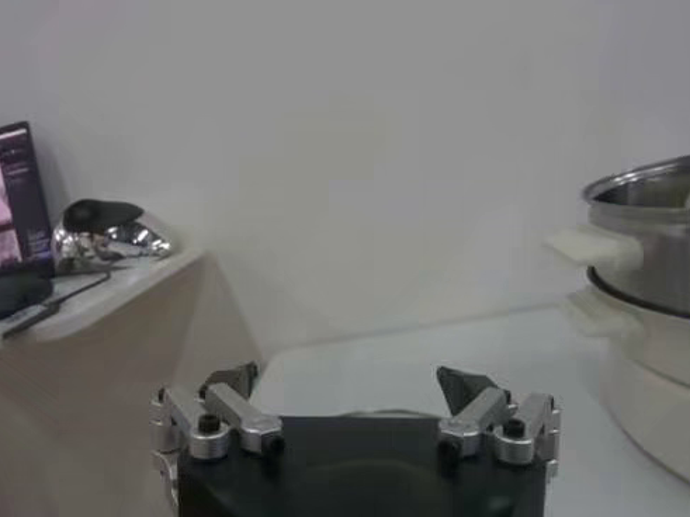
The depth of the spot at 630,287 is 35.3 centimetres.
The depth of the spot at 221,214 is 77.9 centimetres.
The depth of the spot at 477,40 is 67.6 centimetres.
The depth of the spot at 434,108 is 70.1 centimetres.
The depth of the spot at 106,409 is 89.2 centimetres.
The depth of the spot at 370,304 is 77.3 centimetres.
